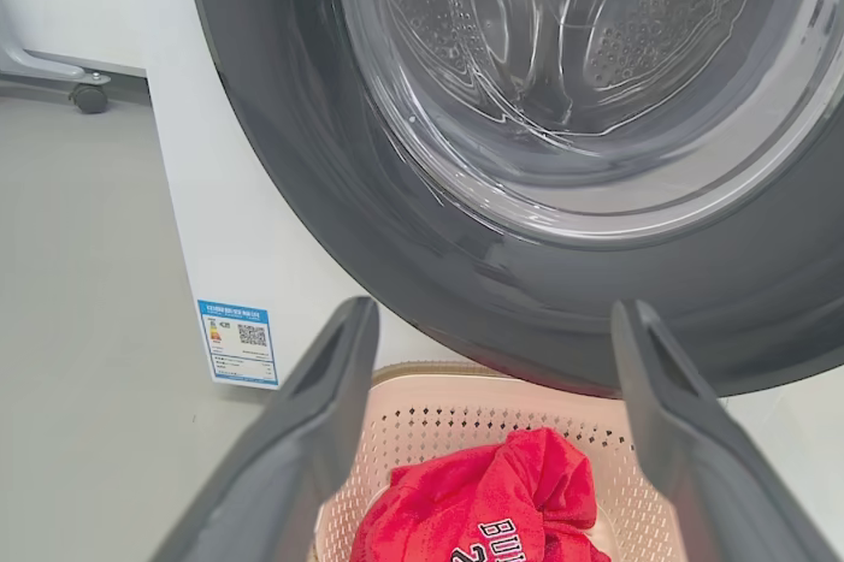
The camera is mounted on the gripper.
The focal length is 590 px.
How wide is the small blue label located at (x=235, y=324) where the fingers would close on it in mm? No need to be exact. Format: JSON -> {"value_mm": 61}
Estimate the camera's range to the cream basket located at (x=443, y=406). [mm] No need to be exact. Format: JSON -> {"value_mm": 494}
